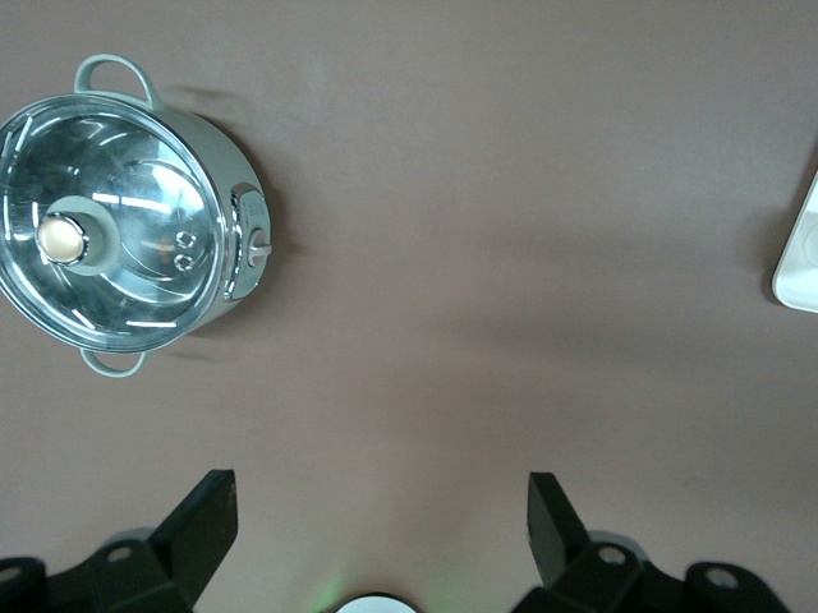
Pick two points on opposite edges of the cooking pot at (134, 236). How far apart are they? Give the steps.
Actual size ≈ 26.2 cm
Opposite edges: (10, 298), (223, 134)
Apparent size = √((223 − 10)² + (298 − 134)²) = 269 px
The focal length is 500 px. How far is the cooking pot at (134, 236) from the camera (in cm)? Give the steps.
Depth = focal length × actual size ÷ apparent size = 500 × 26.2 ÷ 269 = 48.7 cm
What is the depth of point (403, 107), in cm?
54.6
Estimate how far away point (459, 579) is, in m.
0.713
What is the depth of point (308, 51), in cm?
53.5
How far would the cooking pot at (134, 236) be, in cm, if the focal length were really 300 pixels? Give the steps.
Depth = focal length × actual size ÷ apparent size = 300 × 26.2 ÷ 269 = 29.2 cm
